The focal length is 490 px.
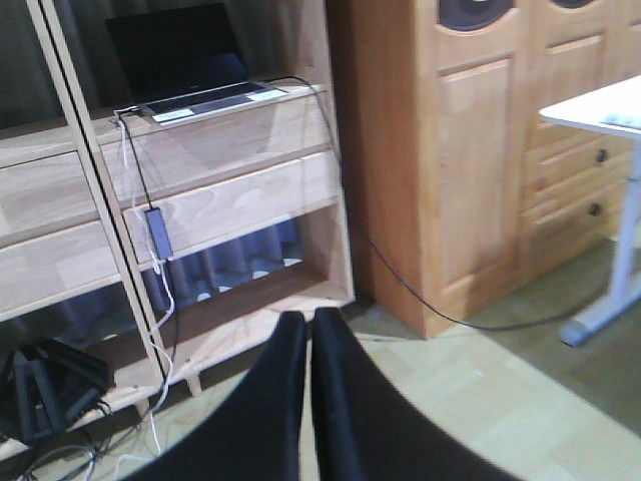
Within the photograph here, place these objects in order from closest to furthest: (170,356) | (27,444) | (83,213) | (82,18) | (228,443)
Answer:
(228,443) → (83,213) → (27,444) → (82,18) → (170,356)

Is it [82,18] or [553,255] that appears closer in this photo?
[82,18]

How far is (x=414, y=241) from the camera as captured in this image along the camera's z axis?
4.508 ft

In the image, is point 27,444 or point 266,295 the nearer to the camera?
point 27,444

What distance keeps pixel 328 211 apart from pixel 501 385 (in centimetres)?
65.9

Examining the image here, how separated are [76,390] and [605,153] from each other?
1739 millimetres

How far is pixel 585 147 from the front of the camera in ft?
5.227

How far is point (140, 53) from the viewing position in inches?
47.52

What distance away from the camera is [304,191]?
130.7 centimetres

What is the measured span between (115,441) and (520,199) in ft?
4.322

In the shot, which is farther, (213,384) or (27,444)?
(213,384)

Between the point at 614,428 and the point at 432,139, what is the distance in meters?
0.789

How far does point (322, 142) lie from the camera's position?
4.218 ft

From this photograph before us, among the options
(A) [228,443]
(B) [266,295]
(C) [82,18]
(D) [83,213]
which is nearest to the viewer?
(A) [228,443]

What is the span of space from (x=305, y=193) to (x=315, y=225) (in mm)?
291

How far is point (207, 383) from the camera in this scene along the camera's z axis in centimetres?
144.2

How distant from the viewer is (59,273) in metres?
1.078

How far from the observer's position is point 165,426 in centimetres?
132.3

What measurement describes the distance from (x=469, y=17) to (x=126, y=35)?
81.0 cm

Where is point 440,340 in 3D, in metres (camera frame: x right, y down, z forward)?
(0.392, 0.358, 1.483)

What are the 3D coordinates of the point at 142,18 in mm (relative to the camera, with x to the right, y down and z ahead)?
(-401, -489, 1212)

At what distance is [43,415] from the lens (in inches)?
46.29

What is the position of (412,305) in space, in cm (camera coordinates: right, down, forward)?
(31.2, 25.7, 149.8)
